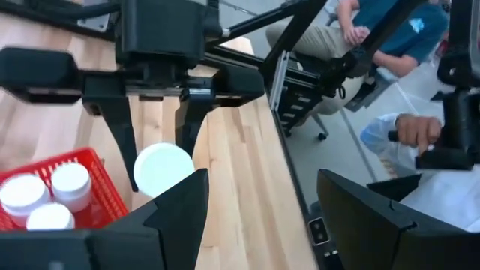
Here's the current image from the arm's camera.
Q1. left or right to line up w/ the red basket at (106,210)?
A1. Left, no doubt.

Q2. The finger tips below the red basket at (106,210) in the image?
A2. No.

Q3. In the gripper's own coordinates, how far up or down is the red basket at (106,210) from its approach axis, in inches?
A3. Go 6.0in down.

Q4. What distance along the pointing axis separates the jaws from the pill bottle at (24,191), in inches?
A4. The pill bottle at (24,191) is 4.7in ahead.

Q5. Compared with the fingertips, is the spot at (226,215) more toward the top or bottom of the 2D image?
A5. The spot at (226,215) is nearer the bottom of the 2D image than the fingertips.

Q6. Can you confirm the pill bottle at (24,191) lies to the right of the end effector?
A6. no

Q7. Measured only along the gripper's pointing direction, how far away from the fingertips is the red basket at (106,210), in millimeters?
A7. Close to 182mm.

